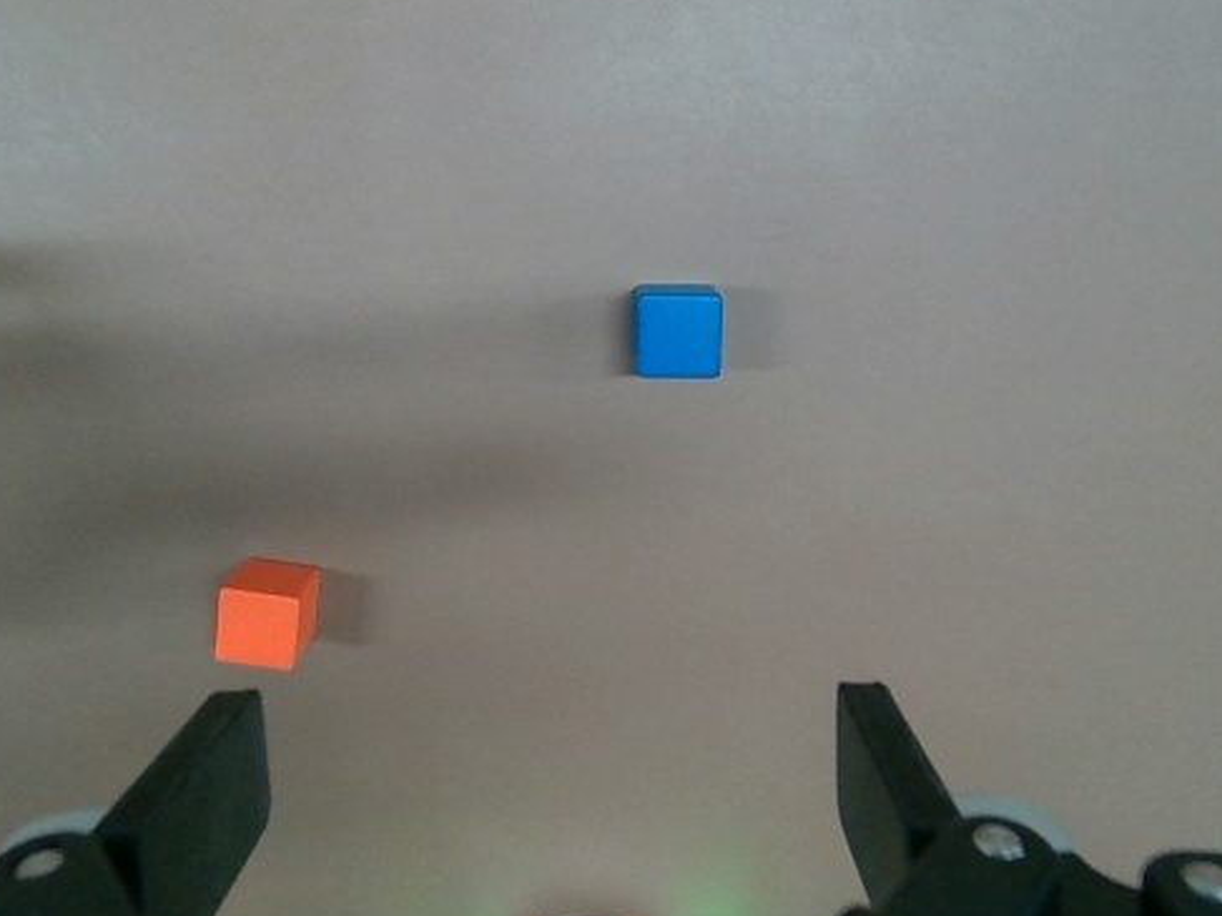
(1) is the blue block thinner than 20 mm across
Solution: no
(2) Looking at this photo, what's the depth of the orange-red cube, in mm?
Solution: 601 mm
